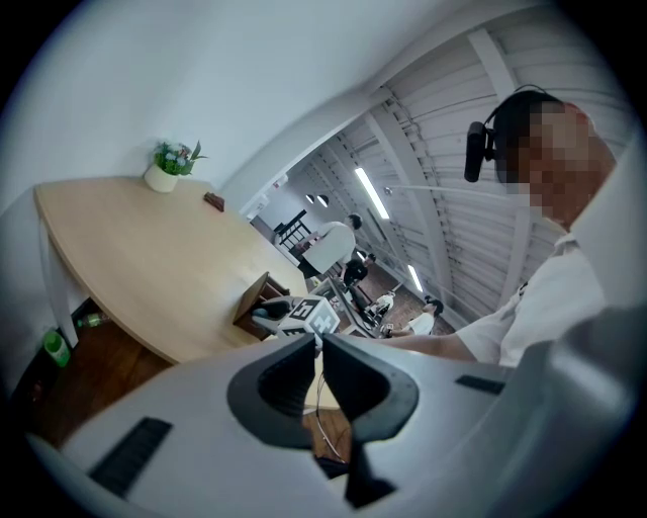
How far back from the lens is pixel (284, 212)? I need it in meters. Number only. 4.29
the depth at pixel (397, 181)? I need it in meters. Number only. 2.57
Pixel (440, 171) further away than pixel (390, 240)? No
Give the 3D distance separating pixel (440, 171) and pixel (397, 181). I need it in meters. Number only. 1.01
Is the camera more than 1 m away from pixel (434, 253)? Yes
